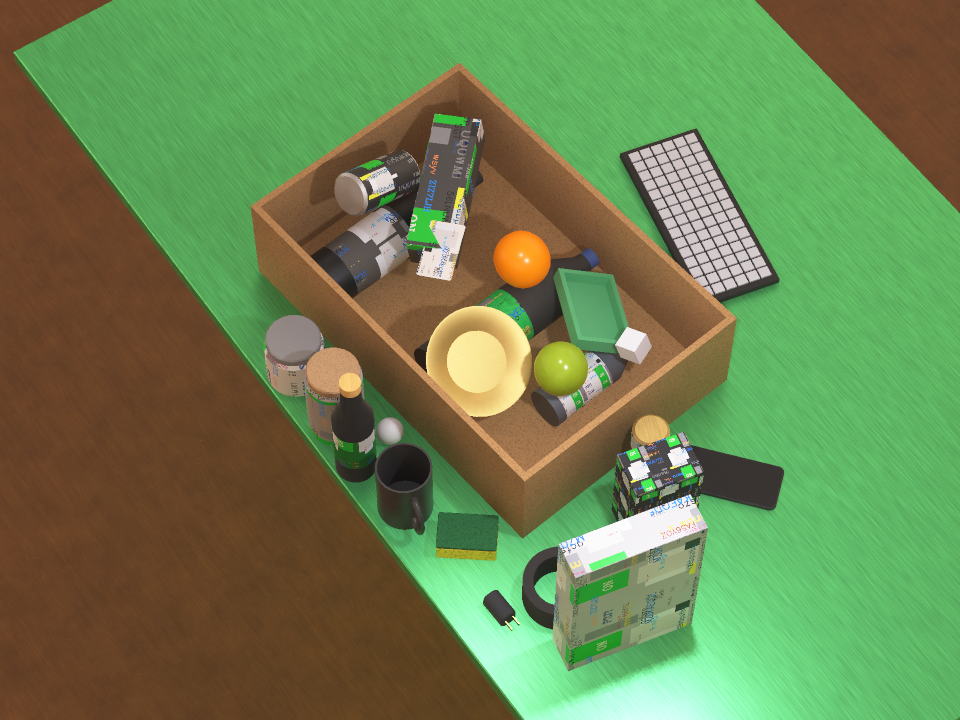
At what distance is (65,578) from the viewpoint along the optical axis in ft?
15.14

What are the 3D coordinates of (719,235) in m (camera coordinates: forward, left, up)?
(3.901, -0.362, 0.188)

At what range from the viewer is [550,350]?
3638mm

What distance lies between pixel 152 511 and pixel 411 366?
1228 mm

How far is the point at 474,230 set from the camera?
3.92 m

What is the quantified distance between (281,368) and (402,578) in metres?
1.00

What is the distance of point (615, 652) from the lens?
11.664 feet

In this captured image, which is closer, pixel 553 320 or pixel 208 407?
pixel 553 320

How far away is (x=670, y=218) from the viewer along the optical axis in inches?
154.08

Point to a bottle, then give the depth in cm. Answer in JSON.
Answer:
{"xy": [353, 432], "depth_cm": 357.4}

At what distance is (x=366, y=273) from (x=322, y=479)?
3.253 ft

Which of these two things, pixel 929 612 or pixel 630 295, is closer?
pixel 929 612

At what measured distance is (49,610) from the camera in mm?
4583

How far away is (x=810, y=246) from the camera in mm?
3908

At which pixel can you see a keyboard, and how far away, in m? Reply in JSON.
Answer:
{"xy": [699, 215], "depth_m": 3.920}

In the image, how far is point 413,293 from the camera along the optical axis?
385.9 centimetres

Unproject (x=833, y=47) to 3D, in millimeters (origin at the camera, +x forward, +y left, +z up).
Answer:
(5243, -719, 636)

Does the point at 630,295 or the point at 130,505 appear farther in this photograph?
the point at 130,505

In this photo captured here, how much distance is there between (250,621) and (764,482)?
48.69 inches
